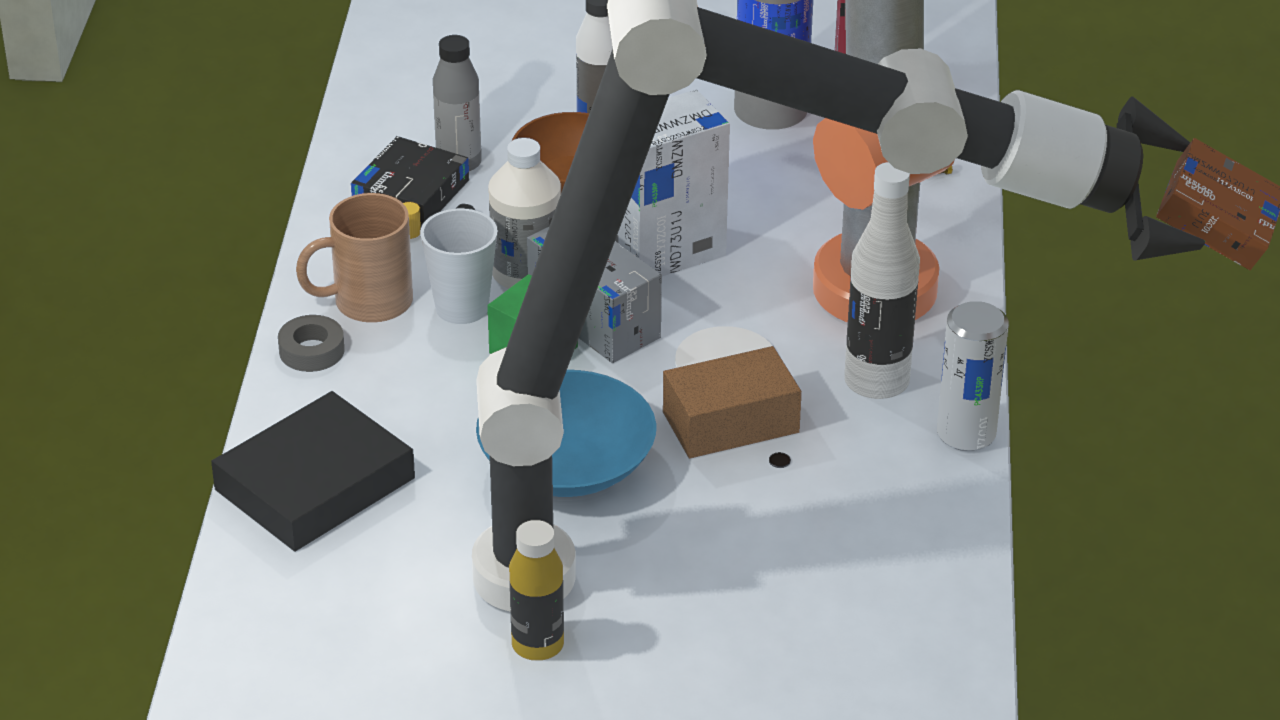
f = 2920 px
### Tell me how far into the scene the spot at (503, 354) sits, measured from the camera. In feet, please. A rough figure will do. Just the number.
8

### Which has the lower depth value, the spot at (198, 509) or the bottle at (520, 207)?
bottle at (520, 207)

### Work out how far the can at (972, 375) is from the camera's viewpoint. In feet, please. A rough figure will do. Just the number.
8

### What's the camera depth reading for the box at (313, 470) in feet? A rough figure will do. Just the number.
8

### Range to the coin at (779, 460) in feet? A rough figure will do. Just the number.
8

